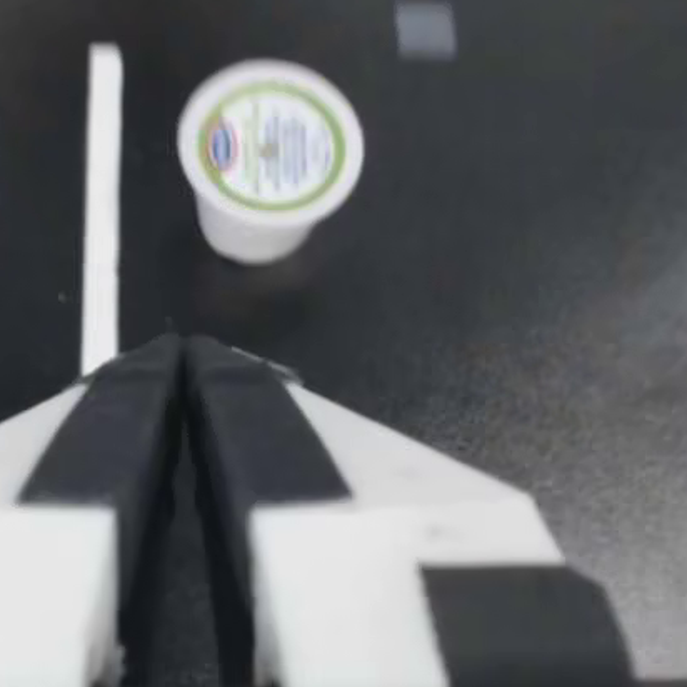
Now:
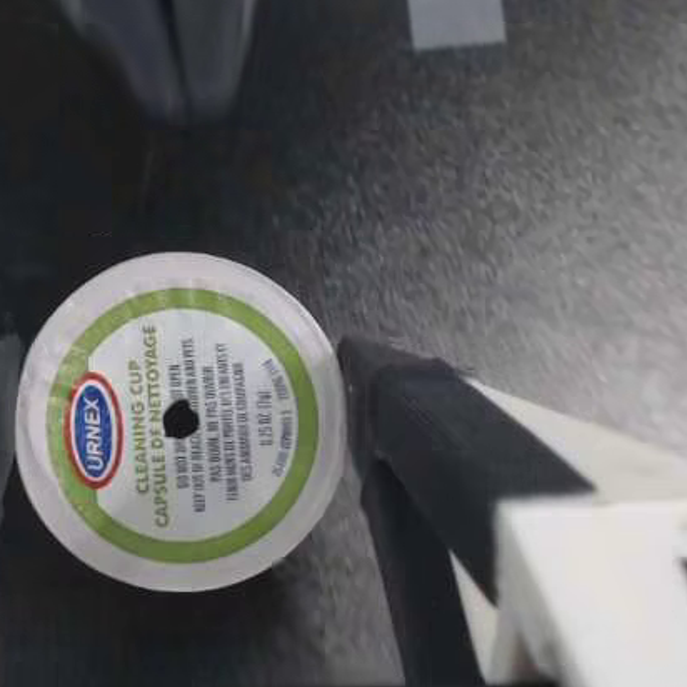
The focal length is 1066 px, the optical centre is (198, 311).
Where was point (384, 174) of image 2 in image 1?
[381, 104]
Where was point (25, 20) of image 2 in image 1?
[168, 3]
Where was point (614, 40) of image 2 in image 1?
[522, 45]
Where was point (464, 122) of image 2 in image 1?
[430, 80]
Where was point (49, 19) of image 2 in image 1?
[182, 4]
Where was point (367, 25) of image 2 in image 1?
[373, 24]
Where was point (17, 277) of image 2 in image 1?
[151, 140]
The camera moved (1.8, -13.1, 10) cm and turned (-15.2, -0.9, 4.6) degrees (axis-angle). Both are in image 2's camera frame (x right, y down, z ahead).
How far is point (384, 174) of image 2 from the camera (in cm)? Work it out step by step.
In image 1: (381, 104)
Lens distortion: small
Corrected for the turn = (381, 104) rotated by (15.2, 0.9, -4.6) degrees = (386, -231)
Shift in y = -231 − 174 = -405 px
Pixels from centre = -231 − 311 = -542 px
Depth = (focal length × move down − pixels from centre × move ahead) / shift = (1066 × (-13.1) − (-542) × 10) / (-405) = (-13964.6 − (-5420)) / (-405) = -8544.6 / (-405) = 21.1 cm
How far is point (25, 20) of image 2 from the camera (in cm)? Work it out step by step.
In image 1: (168, 3)
Lens distortion: small
Corrected for the turn = (168, 3) rotated by (15.2, 0.9, -4.6) degrees = (142, -334)
Shift in y = -334 − 20 = -354 px
Pixels from centre = -334 − 311 = -645 px
Depth = (focal length × move down − pixels from centre × move ahead) / shift = (1066 × (-13.1) − (-645) × 10) / (-354) = (-13964.6 − (-6450)) / (-354) = -7514.6 / (-354) = 21.2 cm
